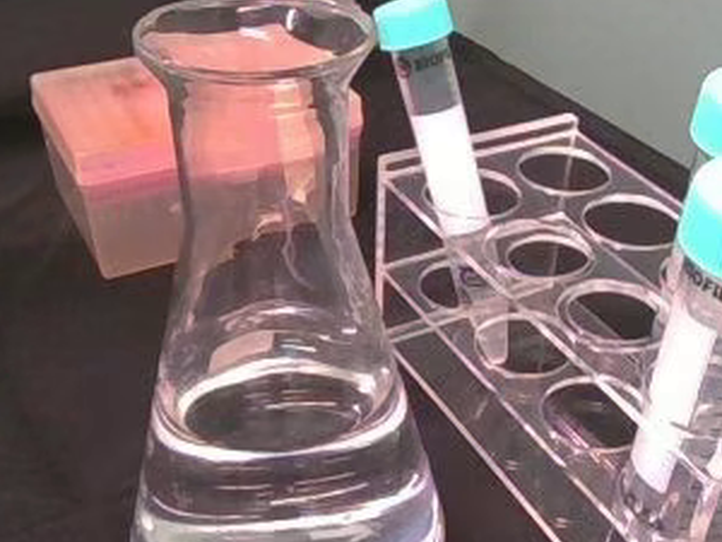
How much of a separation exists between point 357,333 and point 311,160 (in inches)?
1.89

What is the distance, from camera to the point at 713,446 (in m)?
0.201

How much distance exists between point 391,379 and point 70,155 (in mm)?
185

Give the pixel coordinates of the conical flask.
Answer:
(282,456)

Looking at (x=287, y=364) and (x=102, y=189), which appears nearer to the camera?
(x=287, y=364)

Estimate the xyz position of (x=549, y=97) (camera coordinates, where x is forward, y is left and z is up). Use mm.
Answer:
(519, -103, 93)

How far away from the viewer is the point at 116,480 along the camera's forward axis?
0.284 meters

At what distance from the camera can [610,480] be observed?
0.787ft

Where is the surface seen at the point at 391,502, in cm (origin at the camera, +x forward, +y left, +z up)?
(22.3, -0.7, -5.5)

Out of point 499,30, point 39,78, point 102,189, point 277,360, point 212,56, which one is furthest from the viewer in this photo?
point 499,30

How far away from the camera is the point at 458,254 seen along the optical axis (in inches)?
11.02

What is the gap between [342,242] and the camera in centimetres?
19.9

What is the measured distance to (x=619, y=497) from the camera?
236 mm

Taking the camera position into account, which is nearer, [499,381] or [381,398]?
[381,398]

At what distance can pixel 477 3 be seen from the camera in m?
1.004

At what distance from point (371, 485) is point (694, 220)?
0.093 metres

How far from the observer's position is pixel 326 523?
0.214 metres

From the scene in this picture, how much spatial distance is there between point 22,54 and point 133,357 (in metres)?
0.290
